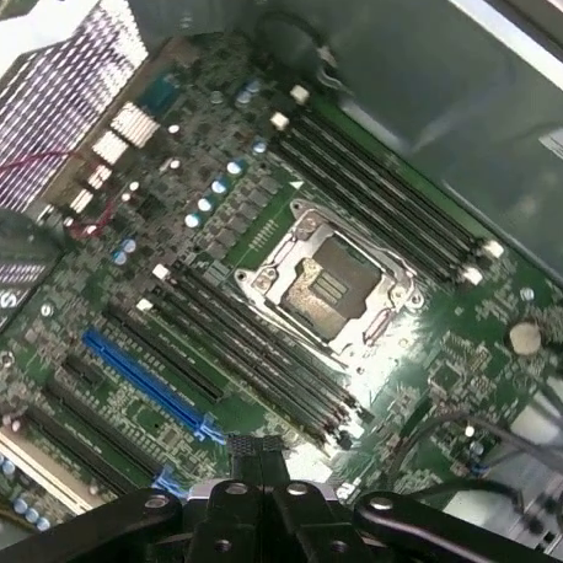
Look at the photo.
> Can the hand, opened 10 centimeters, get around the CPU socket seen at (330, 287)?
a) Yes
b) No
a) Yes
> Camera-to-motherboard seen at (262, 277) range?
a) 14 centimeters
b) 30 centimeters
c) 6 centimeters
b) 30 centimeters
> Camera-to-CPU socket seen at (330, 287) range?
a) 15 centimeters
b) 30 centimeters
b) 30 centimeters
